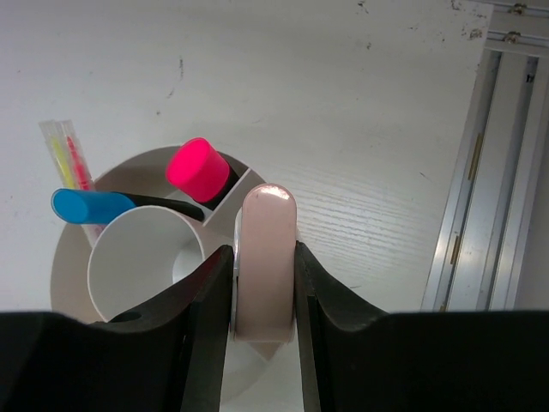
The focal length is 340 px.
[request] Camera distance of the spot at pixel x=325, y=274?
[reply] 10.6 cm
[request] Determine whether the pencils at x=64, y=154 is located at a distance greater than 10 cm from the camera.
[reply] yes
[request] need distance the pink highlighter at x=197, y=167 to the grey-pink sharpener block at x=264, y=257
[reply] 5.0 cm
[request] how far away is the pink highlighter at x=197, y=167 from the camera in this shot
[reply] 14.8 cm
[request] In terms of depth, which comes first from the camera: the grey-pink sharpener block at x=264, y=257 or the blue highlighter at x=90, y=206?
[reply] the grey-pink sharpener block
